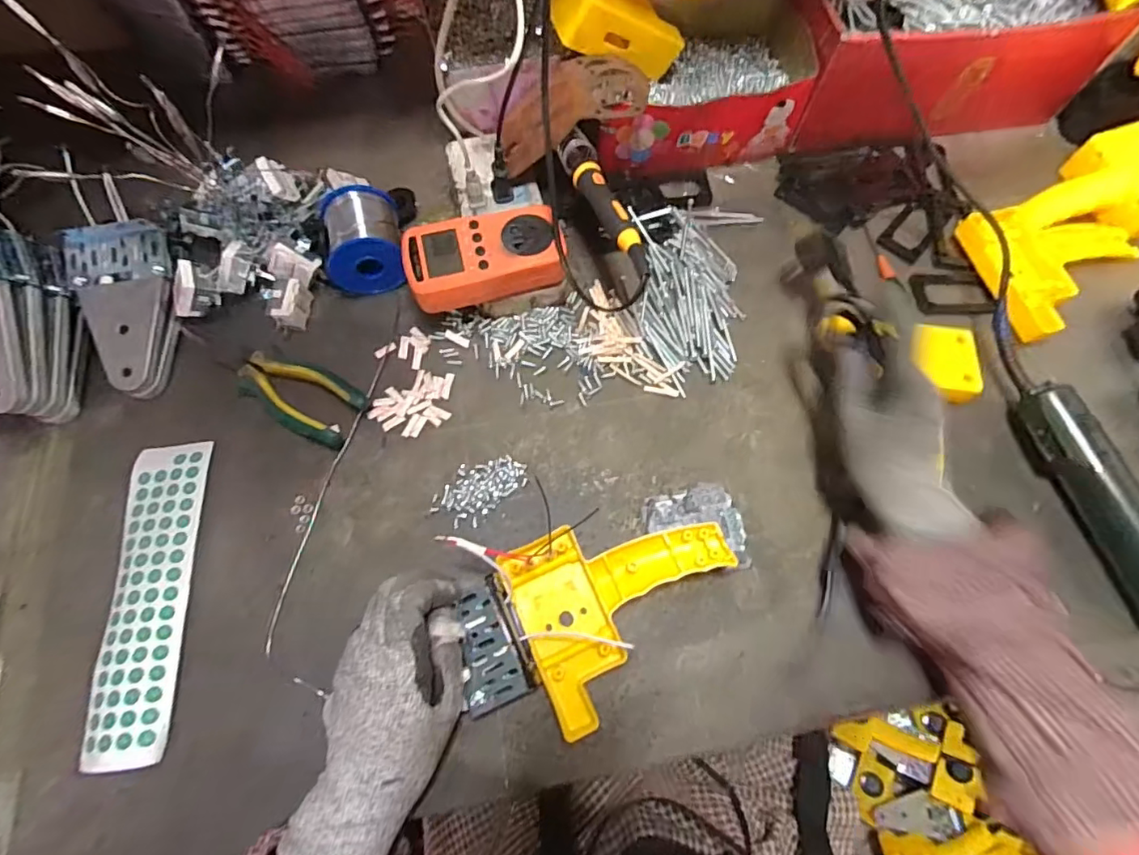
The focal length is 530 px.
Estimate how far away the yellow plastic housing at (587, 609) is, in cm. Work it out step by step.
Opposite edges: (528, 650), (738, 560)
Physical size ≈ 16.1 cm
Apparent size = √((738 − 528)² + (650 − 560)²) = 228 px
Distance from the camera = focal length × physical size ÷ apparent size = 530 × 16.1 ÷ 228 = 37.4 cm
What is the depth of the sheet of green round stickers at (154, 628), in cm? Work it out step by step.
Opposite edges: (169, 445), (121, 773)
Physical size ≈ 24.1 cm
Apparent size = √((169 − 121)² + (773 − 445)²) = 331 px
Distance from the camera = focal length × physical size ÷ apparent size = 530 × 24.1 ÷ 331 = 38.6 cm
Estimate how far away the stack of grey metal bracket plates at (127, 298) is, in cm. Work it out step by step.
Opposite edges: (110, 222), (146, 399)
Physical size ≈ 15.1 cm
Apparent size = √((146 − 110)² + (399 − 222)²) = 181 px
Distance from the camera = focal length × physical size ÷ apparent size = 530 × 15.1 ÷ 181 = 44.2 cm
